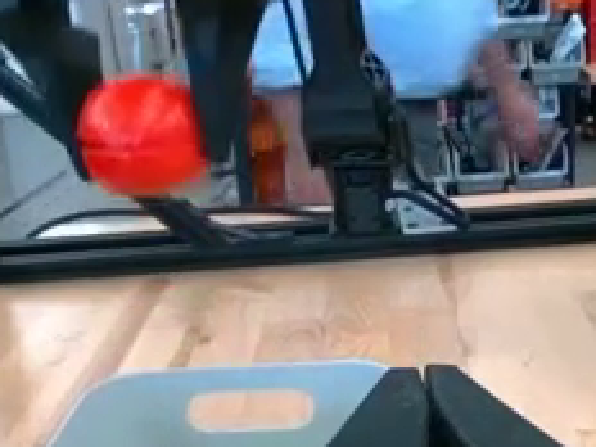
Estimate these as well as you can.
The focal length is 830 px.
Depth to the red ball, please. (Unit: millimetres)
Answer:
321 mm.
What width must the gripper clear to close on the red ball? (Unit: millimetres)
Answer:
48 mm.
